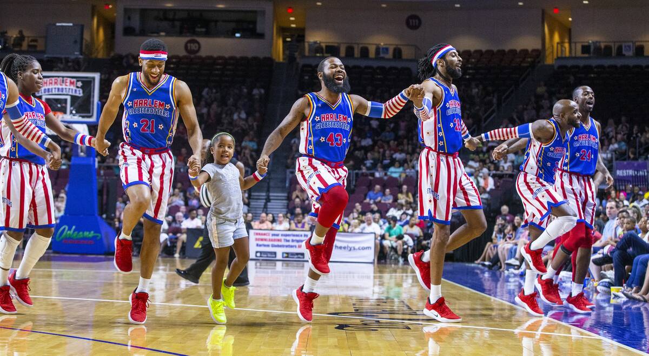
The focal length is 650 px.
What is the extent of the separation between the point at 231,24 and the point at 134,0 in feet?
14.3

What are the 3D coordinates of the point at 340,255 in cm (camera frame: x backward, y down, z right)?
(-1555, 186, 38)

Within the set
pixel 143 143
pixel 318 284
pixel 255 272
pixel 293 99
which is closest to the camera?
pixel 143 143

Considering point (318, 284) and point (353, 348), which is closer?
point (353, 348)

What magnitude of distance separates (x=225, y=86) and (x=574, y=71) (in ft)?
44.1

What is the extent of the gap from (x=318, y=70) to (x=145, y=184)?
1916 millimetres

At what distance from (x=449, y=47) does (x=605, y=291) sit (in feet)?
16.6

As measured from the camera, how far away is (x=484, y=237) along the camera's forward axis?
1591cm

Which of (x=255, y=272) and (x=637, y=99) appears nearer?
(x=255, y=272)

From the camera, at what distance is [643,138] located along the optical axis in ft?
62.8

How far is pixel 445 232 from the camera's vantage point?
5707 mm

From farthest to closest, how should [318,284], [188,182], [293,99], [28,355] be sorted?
1. [293,99]
2. [188,182]
3. [318,284]
4. [28,355]

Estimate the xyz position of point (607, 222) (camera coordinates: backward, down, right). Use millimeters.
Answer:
(-11703, 794, 5087)

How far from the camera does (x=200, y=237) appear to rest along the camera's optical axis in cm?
1594

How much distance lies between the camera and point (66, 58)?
26.5 m

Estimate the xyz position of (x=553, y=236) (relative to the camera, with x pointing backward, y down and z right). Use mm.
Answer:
(-6383, 576, 2249)

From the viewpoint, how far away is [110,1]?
95.7 feet

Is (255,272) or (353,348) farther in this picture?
(255,272)

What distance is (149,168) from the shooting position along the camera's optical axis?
5.18m

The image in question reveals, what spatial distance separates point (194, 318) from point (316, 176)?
158cm

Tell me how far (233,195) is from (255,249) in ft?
34.5

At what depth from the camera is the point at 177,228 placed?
16750mm

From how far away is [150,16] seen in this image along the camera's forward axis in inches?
1163
